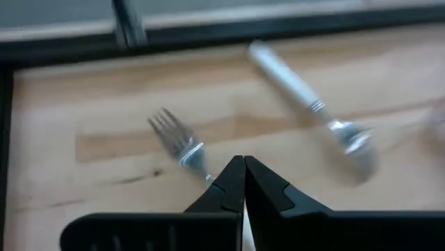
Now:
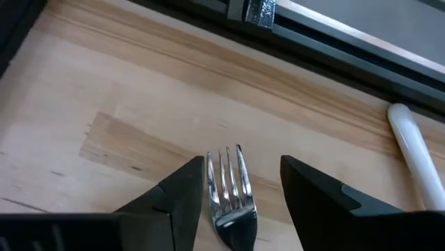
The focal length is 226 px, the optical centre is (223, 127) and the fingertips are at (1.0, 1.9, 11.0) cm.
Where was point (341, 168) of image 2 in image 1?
[238, 99]
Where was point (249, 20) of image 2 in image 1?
[131, 44]
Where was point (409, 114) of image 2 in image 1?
[263, 46]
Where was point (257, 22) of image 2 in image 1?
[136, 43]
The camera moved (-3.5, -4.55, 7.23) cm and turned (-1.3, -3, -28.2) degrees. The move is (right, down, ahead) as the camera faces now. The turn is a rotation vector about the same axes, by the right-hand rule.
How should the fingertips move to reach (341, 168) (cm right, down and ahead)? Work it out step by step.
Match in image 1: (238, 99)
Lens distortion: small
Without the rotation = (238, 99) rotated by (1.3, 3, 28.2) degrees = (262, 107)
Disparity in x = 262 - 341 = -79 px
Pixels from centre = 262 - 223 = 39 px
Depth = (focal length · move right - pixels from centre · move ahead) / disparity = (226 · (-3.5) - 39 · 7.23) / (-79) = (-791 - 281.97) / (-79) = -1072.97 / (-79) = 13.6 cm
Right of the camera = (x - centre x) · depth / focal length = (341 - 223) · 13.6 / 226 = 7.1 cm
Down from the camera = (y - centre y) · depth / focal length = (168 - 127) · 13.6 / 226 = 2.5 cm
Offset = (right, down, depth) - fingertips = (7.1, 2.5, 13.6) - (1.0, 1.9, 11.0) = (6.1, 0.6, 2.6) cm
Would the fingertips close on that exact spot? no
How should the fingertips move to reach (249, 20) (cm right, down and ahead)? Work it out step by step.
Match in image 1: (131, 44)
Lens distortion: small
Without the rotation = (131, 44) rotated by (1.3, 3, 28.2) degrees = (194, 9)
Disparity in x = 194 - 249 = -55 px
Pixels from centre = 194 - 223 = -29 px
Depth = (focal length · move right - pixels from centre · move ahead) / disparity = (226 · (-3.5) - (-29) · 7.23) / (-55) = (-791 - (-209.67)) / (-55) = -581.33 / (-55) = 10.6 cm
Right of the camera = (x - centre x) · depth / focal length = (249 - 223) · 10.6 / 226 = 1.2 cm
Down from the camera = (y - centre y) · depth / focal length = (20 - 127) · 10.6 / 226 = -5.0 cm
Offset = (right, down, depth) - fingertips = (1.2, -5.0, 10.6) - (1.0, 1.9, 11.0) = (0.2, -6.9, -0.4) cm
Would the fingertips close on that exact spot? no
